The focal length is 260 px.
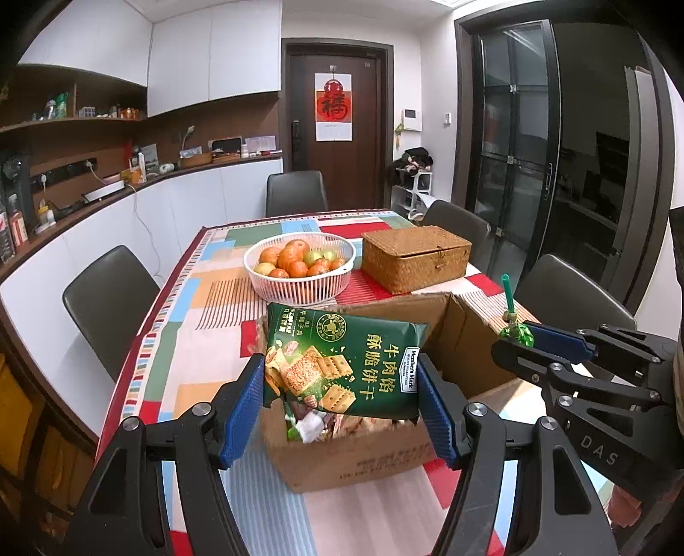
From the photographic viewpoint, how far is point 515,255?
1.429 meters

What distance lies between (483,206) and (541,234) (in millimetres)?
582

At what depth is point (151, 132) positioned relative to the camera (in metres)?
1.461

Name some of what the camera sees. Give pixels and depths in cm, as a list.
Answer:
- patchwork-print tablecloth (205, 308): 52.8 cm
- biscuit packet (342, 364): 11.4 cm
- open cardboard box (466, 347): 28.6 cm

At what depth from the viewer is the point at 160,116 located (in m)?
1.312

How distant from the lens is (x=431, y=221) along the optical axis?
0.965m

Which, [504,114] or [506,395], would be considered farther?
[504,114]

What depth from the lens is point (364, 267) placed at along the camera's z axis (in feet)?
2.168

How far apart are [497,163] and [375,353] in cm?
187.0

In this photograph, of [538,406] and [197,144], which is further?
[197,144]

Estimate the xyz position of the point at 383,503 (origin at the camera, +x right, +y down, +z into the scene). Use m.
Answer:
(0.050, 0.235, 0.218)

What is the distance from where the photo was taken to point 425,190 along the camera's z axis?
2.062 m

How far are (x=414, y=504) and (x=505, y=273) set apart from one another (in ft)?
5.717

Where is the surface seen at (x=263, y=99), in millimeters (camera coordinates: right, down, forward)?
(-595, -1507, 1600)

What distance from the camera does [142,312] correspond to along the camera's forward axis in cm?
69.6

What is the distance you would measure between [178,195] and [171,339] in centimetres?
164.9

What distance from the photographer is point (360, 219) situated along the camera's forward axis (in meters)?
1.055

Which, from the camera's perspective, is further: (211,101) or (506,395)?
(211,101)
